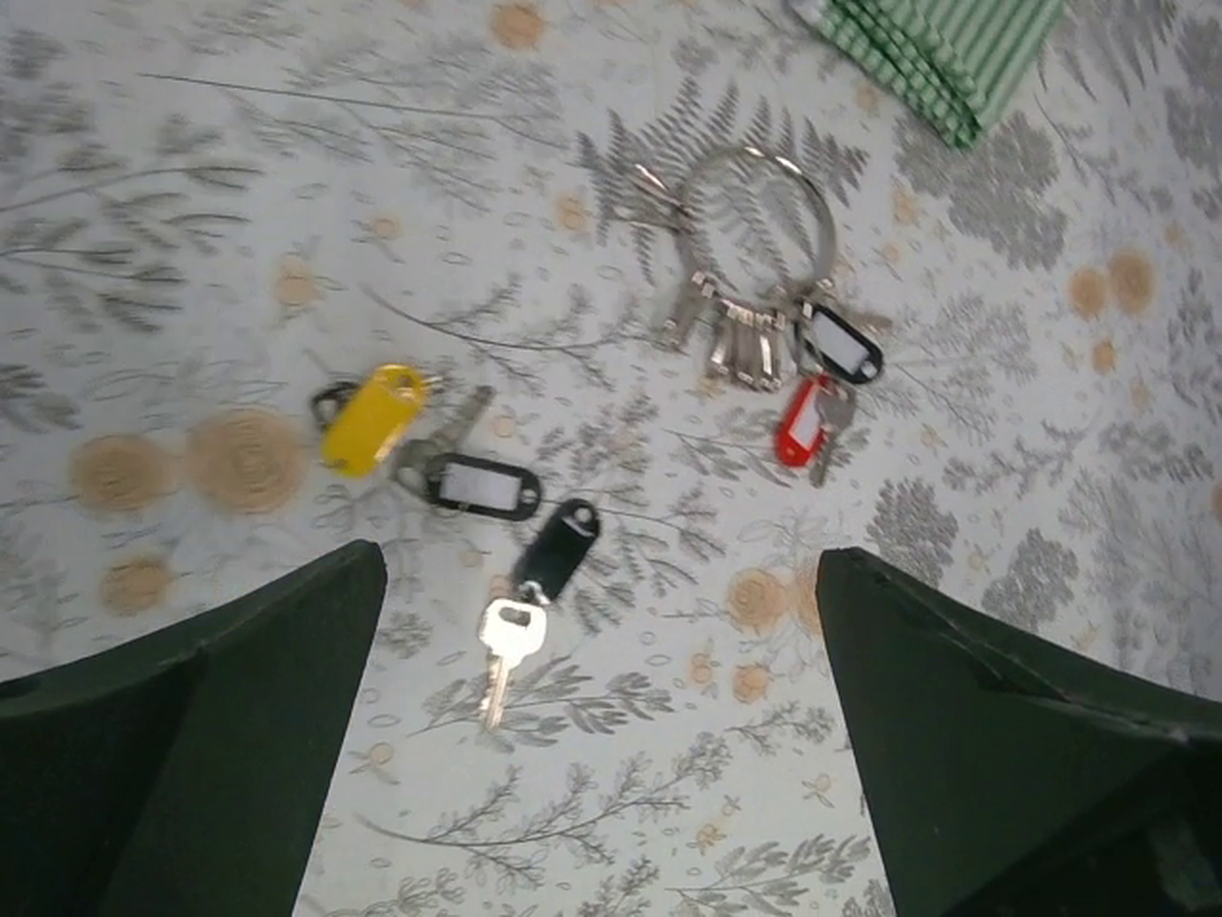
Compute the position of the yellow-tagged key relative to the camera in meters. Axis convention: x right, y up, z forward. (-0.094, 0.013, 0.278)
